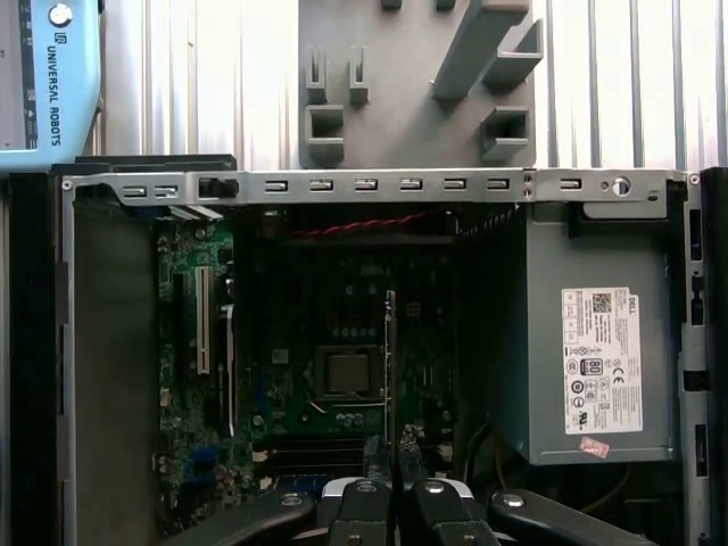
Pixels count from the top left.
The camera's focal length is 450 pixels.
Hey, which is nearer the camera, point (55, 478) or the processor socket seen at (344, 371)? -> Point (55, 478).
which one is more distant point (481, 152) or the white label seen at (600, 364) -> Point (481, 152).
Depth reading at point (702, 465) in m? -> About 0.231 metres.
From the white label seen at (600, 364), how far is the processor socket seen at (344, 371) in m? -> About 0.195 metres.
